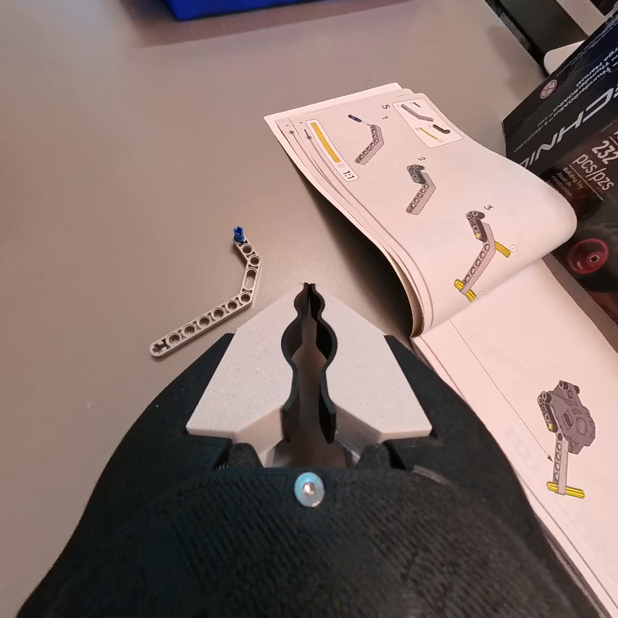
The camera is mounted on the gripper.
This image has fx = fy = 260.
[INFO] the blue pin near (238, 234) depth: 0.145 metres
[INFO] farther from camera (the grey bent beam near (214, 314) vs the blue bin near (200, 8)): The blue bin
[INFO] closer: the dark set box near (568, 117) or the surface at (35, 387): The surface at (35, 387)
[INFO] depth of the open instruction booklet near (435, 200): 0.160 metres
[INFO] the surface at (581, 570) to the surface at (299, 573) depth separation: 0.098 metres
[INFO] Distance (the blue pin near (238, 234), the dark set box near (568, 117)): 0.227 metres
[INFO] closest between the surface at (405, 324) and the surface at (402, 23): The surface at (405, 324)
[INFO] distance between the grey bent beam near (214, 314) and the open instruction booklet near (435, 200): 0.148 metres
